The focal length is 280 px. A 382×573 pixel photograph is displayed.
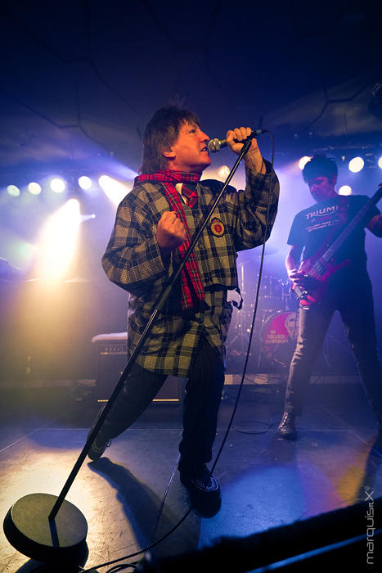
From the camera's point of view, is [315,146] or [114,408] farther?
[315,146]

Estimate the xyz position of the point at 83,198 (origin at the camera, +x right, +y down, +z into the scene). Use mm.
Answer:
(-2094, -1706, 5512)

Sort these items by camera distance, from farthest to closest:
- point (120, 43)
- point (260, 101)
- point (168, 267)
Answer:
point (260, 101), point (120, 43), point (168, 267)

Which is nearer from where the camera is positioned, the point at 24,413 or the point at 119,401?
the point at 119,401

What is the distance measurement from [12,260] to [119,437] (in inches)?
181

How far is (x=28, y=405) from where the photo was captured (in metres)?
3.40

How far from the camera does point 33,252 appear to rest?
5645 mm

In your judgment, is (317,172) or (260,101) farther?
(260,101)

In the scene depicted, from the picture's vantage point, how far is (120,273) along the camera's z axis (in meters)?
1.31

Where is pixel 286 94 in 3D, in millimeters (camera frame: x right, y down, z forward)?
(1235, -2475, 3666)

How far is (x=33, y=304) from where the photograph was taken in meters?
4.48

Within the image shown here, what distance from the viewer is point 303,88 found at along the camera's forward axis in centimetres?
358

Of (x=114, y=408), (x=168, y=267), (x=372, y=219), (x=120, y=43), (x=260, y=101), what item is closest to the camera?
(x=168, y=267)

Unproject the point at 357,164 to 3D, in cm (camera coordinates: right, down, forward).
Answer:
(275, -202, 470)

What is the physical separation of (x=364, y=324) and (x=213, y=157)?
3980mm

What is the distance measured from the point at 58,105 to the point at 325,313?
4.10m

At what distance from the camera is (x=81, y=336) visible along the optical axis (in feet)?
15.1

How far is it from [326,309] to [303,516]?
1475 millimetres

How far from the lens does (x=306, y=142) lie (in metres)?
4.51

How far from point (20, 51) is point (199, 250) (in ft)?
10.7

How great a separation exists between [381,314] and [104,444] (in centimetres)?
486

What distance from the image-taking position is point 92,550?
3.69ft

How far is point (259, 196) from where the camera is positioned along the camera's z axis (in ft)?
4.78
